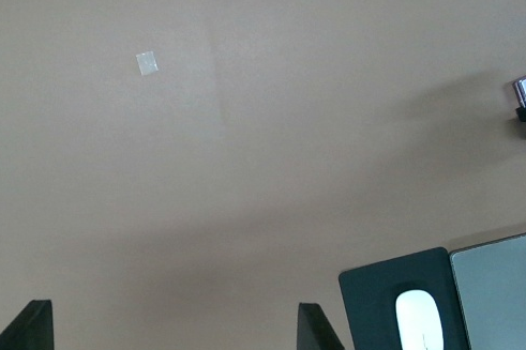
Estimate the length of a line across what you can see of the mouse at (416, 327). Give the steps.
True span ≈ 6.2 cm
Edge pixels: (398, 331), (440, 323)
Span in pixels = √((440 − 398)² + (331 − 323)²) = 43 px
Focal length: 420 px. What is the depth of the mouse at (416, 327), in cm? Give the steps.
Depth = focal length × true span ÷ span in pixels = 420 × 6.2 ÷ 43 = 60.6 cm
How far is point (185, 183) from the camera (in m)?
0.598
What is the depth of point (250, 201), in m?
0.599
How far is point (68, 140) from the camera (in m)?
0.594
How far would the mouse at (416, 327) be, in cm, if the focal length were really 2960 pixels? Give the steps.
Depth = focal length × true span ÷ span in pixels = 2960 × 6.2 ÷ 43 = 426.8 cm
